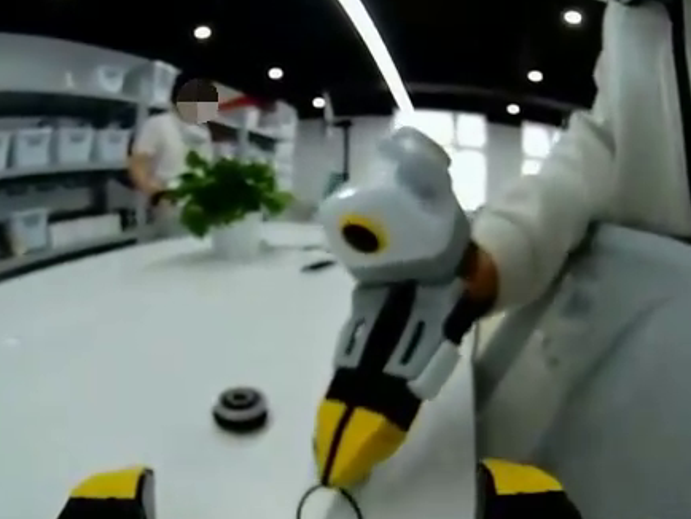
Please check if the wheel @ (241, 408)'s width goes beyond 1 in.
yes
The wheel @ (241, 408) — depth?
24.5 cm from the camera.
